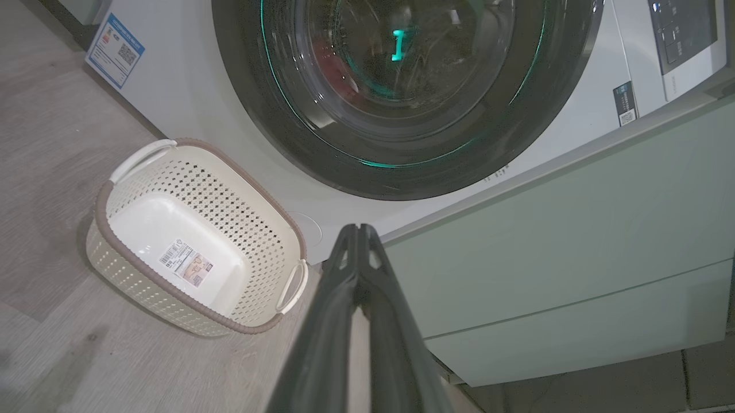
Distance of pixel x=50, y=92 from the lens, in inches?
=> 17.4 inches
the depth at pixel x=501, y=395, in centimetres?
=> 110.5 centimetres
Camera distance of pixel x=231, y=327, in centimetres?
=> 37.3 centimetres
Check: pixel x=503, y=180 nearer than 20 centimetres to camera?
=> No
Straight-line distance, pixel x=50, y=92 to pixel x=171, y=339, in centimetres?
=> 45.7 centimetres
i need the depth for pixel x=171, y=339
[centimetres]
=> 43.1 centimetres
